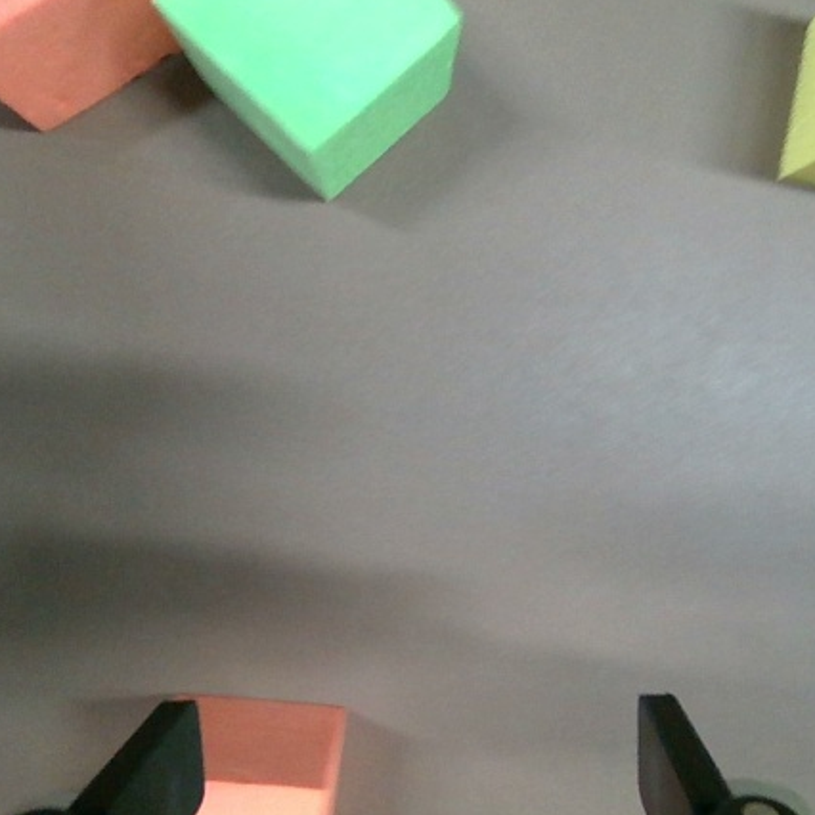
Which way, leftward or rightward in the camera's view, must the green cube at pixel (x=333, y=64) be slid to knock into the orange block at pixel (x=52, y=44)?
A. leftward B. rightward
A
If you number the objects in this photo along a horizontal line so that the green cube at pixel (x=333, y=64) gets a smaller number than the orange block at pixel (x=52, y=44), do you start counting from the right or left?
A. left B. right
B
